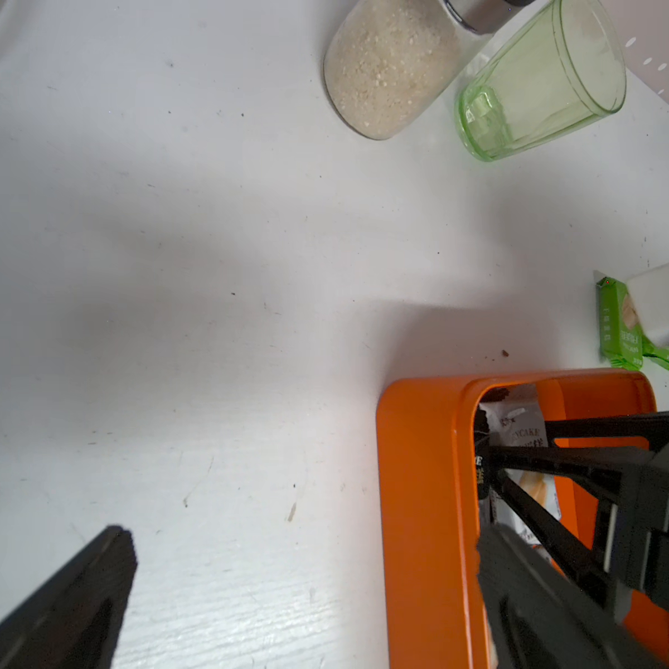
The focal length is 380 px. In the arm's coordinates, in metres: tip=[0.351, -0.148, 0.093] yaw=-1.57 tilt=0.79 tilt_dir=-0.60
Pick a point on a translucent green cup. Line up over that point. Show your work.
Translucent green cup: pixel (550, 85)
Going straight down, the gripper lands at: (217, 478)
Error right in the image ~ 0.165 m
Error up in the image ~ 0.195 m
Image right, in the arm's axes = (cos(yaw), sin(yaw)) = (cos(-1.57), sin(-1.57)) = (0.001, -1.000)
Image up, in the arm's axes = (-sin(yaw), cos(yaw)) = (1.000, 0.001)
Move = error right * image right + error up * image up = 0.165 * (0.001, -1.000) + 0.195 * (1.000, 0.001) = (0.195, -0.165) m
Target = tip + move = (0.351, -0.148) + (0.195, -0.165) = (0.546, -0.313) m
Distance to move = sqrt(0.195**2 + (-0.165)**2) = 0.255 m
Already lined up (within 0.02 m)? 0.255 >= 0.02, so no
